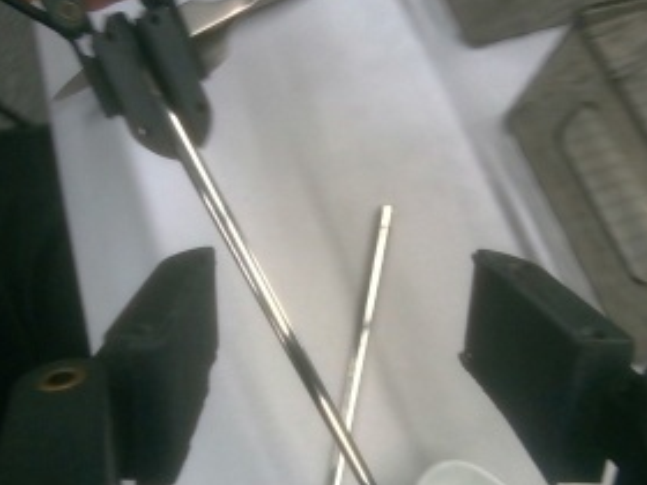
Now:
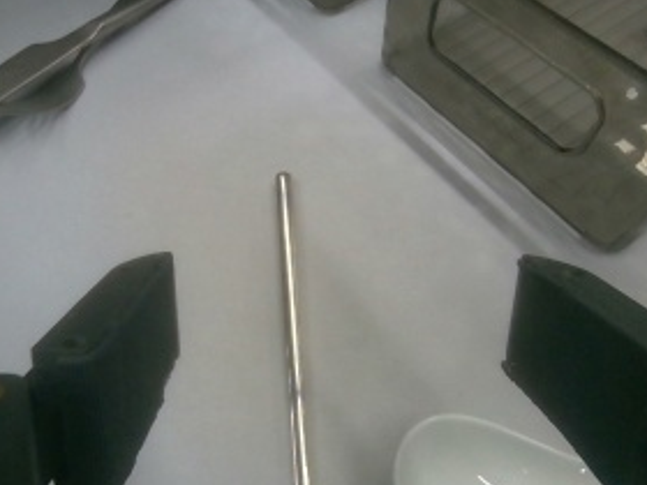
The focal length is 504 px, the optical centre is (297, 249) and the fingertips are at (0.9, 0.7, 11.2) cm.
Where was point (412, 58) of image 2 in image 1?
[534, 135]
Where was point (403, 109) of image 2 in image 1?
[507, 171]
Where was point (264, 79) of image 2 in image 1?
[393, 100]
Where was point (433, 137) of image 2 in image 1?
[525, 208]
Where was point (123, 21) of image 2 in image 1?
out of view
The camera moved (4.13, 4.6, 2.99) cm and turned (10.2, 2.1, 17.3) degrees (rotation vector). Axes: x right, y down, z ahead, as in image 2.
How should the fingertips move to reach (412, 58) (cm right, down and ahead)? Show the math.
Same point in image 1: (534, 135)
Lens distortion: small
With the camera's turn undone = (534, 135) rotated by (-10.2, -2.1, -17.3) degrees = (475, 167)
Parallax in y = 167 - 58 = 109 px
Pixels from centre = 167 - 249 = -82 px
Depth = (focal length * move down - pixels from centre * move ahead) / parallax = (504 * 4.6 - (-82) * 2.99) / 109 = (2318.4 - (-245.18)) / 109 = 2563.58 / 109 = 23.5 cm
Right of the camera = (x - centre x) * depth / focal length = (412 - 297) * 23.5 / 504 = 5.4 cm
Down from the camera = (y - centre y) * depth / focal length = (58 - 249) * 23.5 / 504 = -8.9 cm
From the fingertips = (right, down, depth) - fingertips = (5.4, -8.9, 23.5) - (0.9, 0.7, 11.2) = (4.5, -9.6, 12.3) cm
Would the fingertips close on that exact spot? no
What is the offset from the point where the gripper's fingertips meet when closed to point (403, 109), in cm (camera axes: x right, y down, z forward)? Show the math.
Same point in image 1: (507, 171)
Lens distortion: small
With the camera's turn undone = (507, 171) rotated by (-10.2, -2.1, -17.3) degrees = (463, 206)
Parallax in y = 206 - 109 = 97 px
Pixels from centre = 206 - 249 = -43 px
Depth = (focal length * move down - pixels from centre * move ahead) / parallax = (504 * 4.6 - (-43) * 2.99) / 97 = (2318.4 - (-128.57)) / 97 = 2446.97 / 97 = 25.2 cm
Right of the camera = (x - centre x) * depth / focal length = (403 - 297) * 25.2 / 504 = 5.3 cm
Down from the camera = (y - centre y) * depth / focal length = (109 - 249) * 25.2 / 504 = -7.0 cm
From the fingertips = (right, down, depth) - fingertips = (5.3, -7.0, 25.2) - (0.9, 0.7, 11.2) = (4.4, -7.7, 14.0) cm
Would the fingertips close on that exact spot? no
